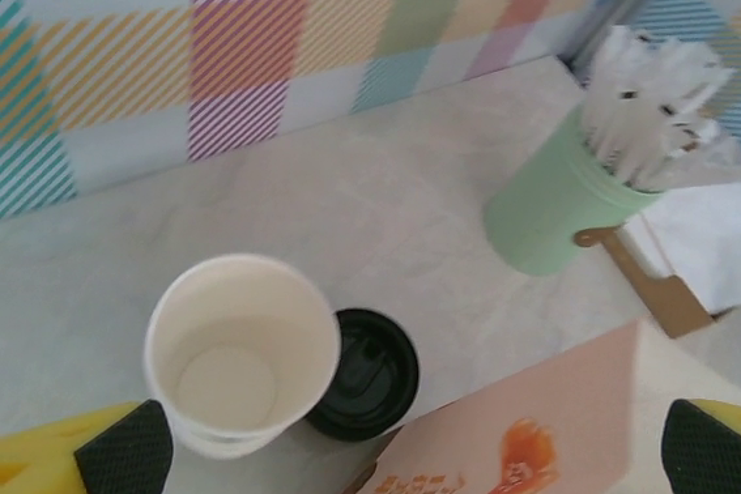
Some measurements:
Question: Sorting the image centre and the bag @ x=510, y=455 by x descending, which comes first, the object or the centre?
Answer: The object

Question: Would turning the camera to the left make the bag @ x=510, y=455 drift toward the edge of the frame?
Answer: Yes

